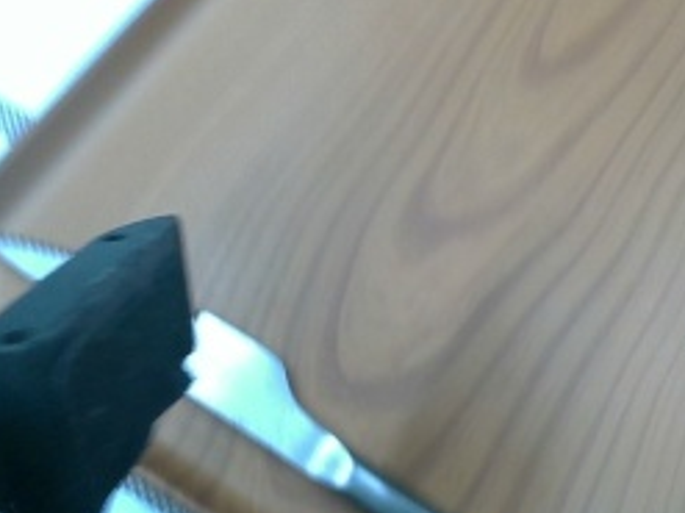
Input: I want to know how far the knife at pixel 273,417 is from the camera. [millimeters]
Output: 166 millimeters
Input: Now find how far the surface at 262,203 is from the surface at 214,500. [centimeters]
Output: 9 centimeters
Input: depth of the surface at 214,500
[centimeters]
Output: 16 centimeters
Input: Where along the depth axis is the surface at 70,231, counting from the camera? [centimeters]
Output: 19 centimeters
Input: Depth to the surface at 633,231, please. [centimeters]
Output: 18 centimeters
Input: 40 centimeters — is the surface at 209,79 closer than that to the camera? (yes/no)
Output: yes
